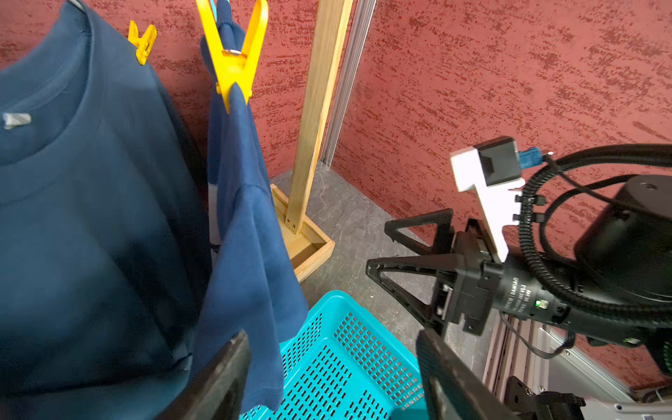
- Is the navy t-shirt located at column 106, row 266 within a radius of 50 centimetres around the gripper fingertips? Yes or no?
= Yes
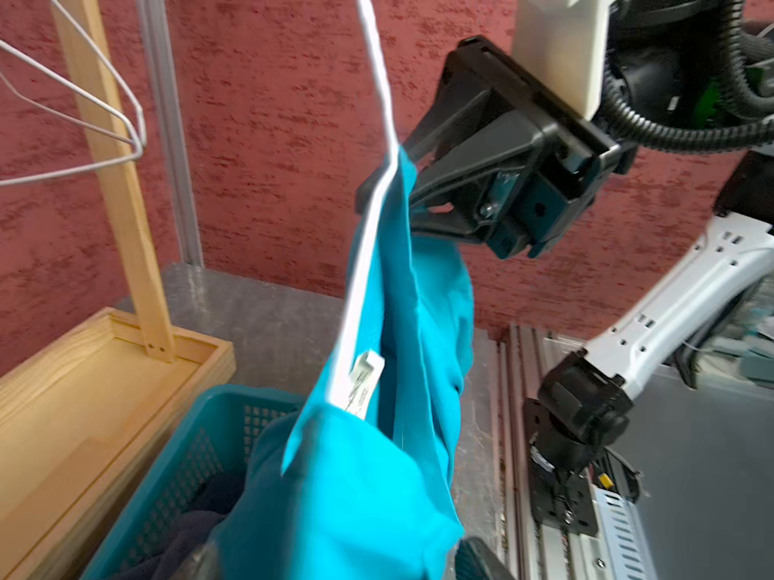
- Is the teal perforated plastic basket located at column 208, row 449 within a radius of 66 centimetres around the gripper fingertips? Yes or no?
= Yes
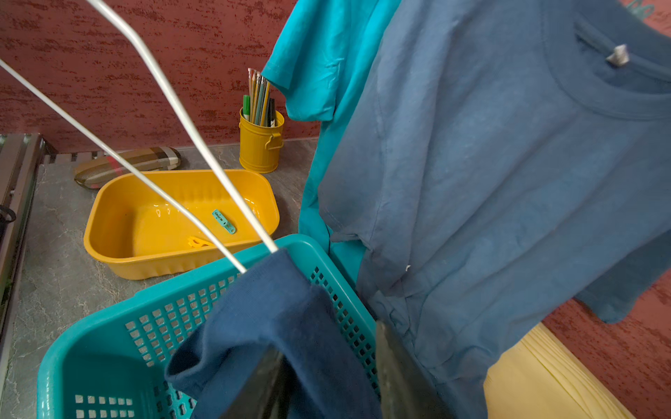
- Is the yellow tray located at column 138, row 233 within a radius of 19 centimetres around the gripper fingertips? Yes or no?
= No
